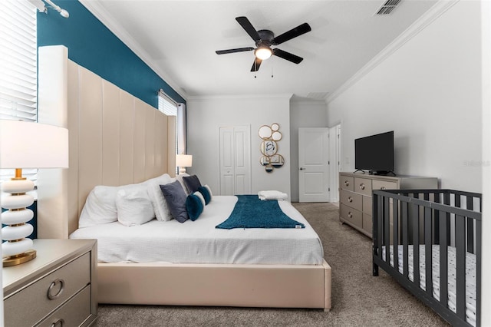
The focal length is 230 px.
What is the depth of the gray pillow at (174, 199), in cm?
205.7
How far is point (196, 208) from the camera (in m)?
2.04
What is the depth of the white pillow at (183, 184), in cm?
320.9
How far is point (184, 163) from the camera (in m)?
3.99
